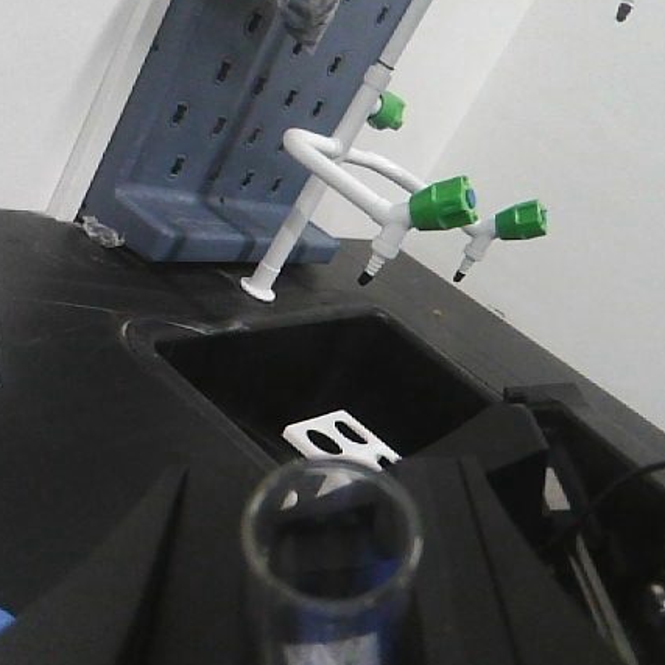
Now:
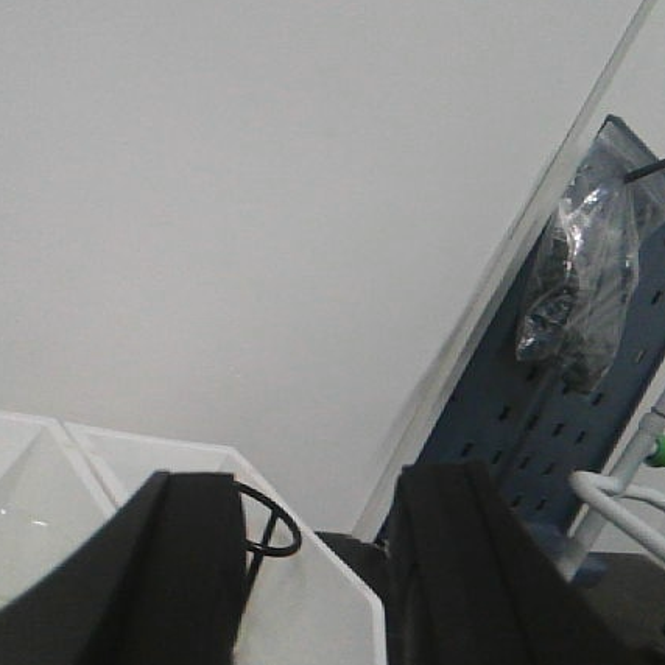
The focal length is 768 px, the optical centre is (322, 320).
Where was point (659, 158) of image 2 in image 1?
out of view
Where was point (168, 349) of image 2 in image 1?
out of view
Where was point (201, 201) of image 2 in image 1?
out of view
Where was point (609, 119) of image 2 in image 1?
out of view
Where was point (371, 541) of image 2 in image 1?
[70, 219]
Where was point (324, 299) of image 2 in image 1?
out of view
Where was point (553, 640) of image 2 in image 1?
on the gripper
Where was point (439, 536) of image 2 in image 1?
on the gripper
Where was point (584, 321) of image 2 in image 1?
out of view
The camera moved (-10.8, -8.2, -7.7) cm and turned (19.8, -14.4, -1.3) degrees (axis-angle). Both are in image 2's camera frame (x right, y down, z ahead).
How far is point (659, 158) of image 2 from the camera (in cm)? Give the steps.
Match in image 1: out of view, so can't triangulate
Estimated depth ≈ 89.6 cm
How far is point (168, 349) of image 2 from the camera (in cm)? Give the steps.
Match in image 1: out of view, so can't triangulate
Estimated depth ≈ 65.8 cm
